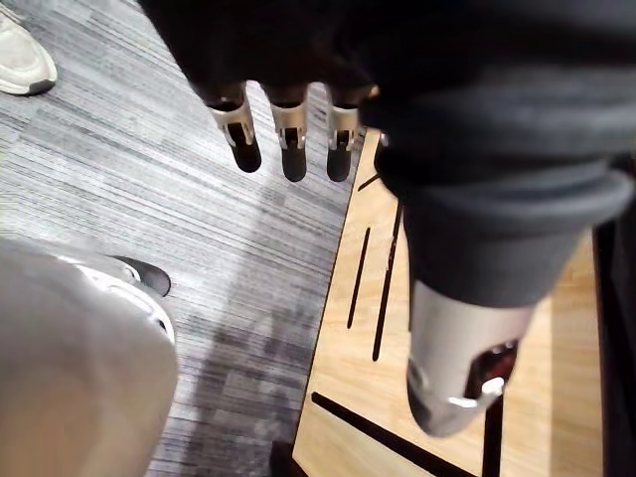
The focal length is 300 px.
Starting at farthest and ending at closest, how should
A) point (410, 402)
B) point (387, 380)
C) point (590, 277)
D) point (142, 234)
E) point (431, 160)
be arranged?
1. point (142, 234)
2. point (387, 380)
3. point (590, 277)
4. point (410, 402)
5. point (431, 160)

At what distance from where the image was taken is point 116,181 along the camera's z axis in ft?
1.853

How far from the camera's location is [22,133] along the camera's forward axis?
0.520 m

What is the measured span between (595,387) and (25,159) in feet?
2.681

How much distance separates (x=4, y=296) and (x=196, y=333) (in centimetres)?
47.6

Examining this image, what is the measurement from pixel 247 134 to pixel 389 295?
0.402m

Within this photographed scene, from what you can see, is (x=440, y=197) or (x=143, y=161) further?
(x=143, y=161)

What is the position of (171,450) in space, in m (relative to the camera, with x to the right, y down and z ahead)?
(-0.266, 0.349, 0.512)

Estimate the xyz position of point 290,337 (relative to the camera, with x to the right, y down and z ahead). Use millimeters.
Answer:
(-77, 190, 632)

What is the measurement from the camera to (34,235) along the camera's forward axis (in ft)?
1.618

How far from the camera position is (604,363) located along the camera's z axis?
0.707 ft

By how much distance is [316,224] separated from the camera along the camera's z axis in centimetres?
72.3

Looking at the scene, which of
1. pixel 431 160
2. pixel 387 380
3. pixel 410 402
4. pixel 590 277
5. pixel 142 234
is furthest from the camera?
pixel 142 234

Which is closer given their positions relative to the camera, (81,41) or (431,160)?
(431,160)

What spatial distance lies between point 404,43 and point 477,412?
0.099 meters

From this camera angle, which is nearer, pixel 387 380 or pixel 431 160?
pixel 431 160

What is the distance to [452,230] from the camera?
64mm

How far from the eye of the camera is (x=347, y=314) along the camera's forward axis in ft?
2.002

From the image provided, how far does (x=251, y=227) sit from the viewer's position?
0.656 m

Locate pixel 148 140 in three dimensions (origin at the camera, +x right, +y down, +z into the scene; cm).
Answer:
(-36.1, -21.5, 60.8)

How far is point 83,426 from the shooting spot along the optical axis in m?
0.119

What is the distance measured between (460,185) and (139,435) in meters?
0.176

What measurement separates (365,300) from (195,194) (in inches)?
16.09
